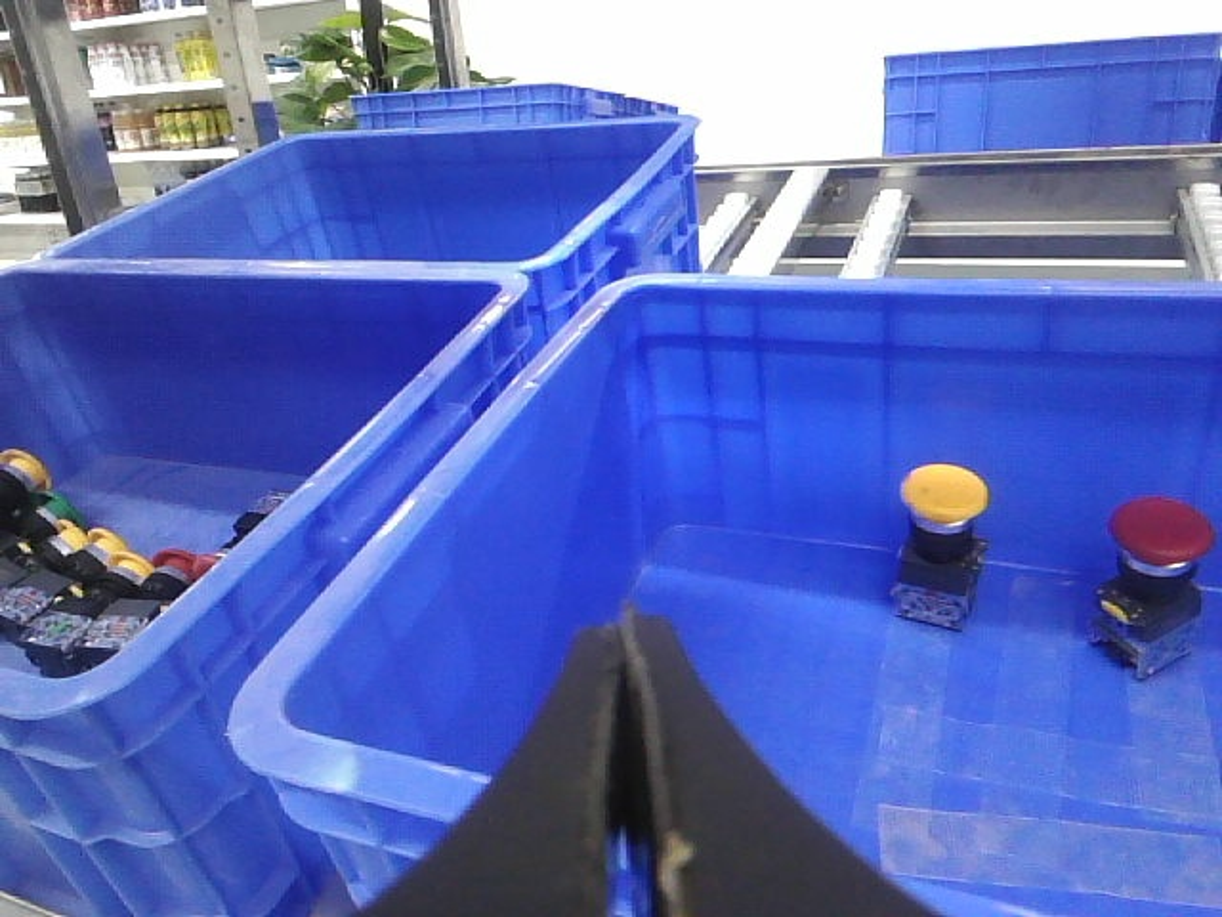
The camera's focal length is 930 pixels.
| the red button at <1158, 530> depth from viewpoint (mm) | 379 |
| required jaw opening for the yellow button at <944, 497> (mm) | 37 |
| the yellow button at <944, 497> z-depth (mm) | 414 |
